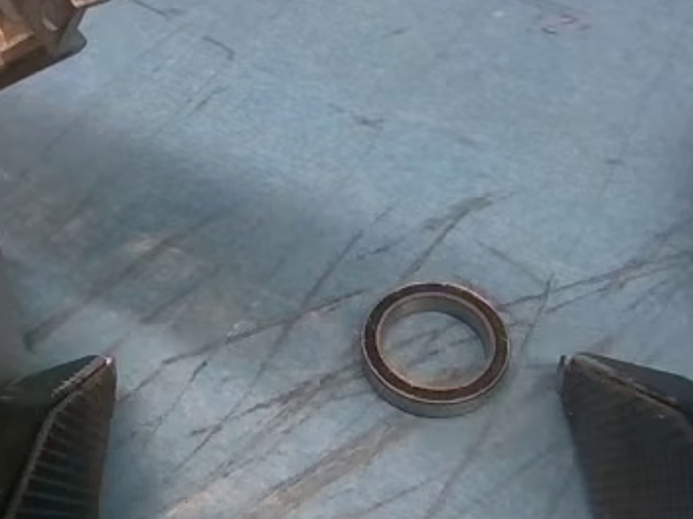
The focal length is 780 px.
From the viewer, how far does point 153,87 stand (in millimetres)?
152

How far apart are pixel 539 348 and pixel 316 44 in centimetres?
8.1

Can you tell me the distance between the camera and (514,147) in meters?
0.143

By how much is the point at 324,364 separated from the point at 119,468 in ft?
0.105

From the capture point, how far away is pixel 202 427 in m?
0.105

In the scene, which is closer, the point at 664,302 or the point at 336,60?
the point at 664,302

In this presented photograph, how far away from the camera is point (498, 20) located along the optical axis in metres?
0.168

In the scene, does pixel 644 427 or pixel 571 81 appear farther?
pixel 571 81

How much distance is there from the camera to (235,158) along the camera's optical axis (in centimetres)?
13.9

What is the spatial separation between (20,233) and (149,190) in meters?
0.023

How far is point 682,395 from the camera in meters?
0.083

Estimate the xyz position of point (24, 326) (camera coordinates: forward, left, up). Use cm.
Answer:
(11.5, 4.9, -1.0)

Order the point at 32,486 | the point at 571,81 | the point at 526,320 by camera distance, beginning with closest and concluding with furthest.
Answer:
the point at 32,486 < the point at 526,320 < the point at 571,81

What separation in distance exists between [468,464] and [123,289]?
0.189 feet

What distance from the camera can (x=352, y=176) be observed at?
0.137 meters

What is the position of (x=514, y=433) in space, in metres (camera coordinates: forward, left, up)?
(0.107, -0.022, -0.023)

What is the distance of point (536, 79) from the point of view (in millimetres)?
156

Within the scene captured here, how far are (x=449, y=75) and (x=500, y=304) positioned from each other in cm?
5.5

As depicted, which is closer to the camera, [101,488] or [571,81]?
[101,488]

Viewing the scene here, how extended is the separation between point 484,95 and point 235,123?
4.7 centimetres

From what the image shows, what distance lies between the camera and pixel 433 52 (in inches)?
6.33

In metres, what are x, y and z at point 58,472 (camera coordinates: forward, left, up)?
(0.076, 0.029, -0.022)

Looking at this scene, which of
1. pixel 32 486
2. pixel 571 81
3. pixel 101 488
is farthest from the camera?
pixel 571 81
